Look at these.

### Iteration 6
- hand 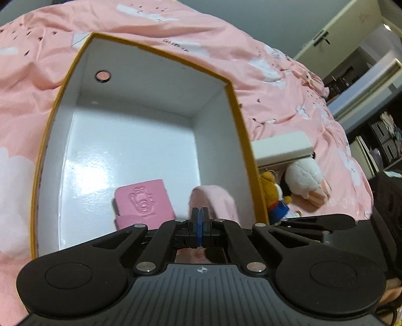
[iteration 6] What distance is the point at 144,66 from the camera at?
Around 219 mm.

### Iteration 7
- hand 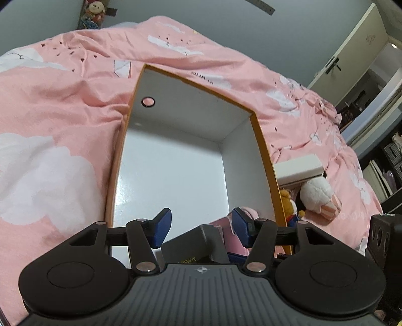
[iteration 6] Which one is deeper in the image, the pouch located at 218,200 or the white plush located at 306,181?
The white plush.
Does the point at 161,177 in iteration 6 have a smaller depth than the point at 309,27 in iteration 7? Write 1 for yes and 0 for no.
1

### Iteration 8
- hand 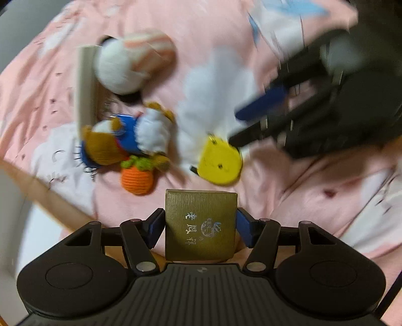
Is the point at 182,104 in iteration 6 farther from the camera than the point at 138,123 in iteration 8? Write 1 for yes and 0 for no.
1
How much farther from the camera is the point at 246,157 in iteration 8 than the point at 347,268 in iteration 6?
149 mm.
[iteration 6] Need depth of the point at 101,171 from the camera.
Around 221 mm.
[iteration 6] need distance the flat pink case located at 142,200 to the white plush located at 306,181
Around 296 mm.
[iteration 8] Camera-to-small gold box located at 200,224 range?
Around 123 mm.
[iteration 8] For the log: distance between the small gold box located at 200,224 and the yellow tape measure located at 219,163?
Around 86 mm.
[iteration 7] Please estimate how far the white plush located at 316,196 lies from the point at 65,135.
Around 463 mm.
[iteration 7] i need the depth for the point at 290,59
Around 1690 mm.
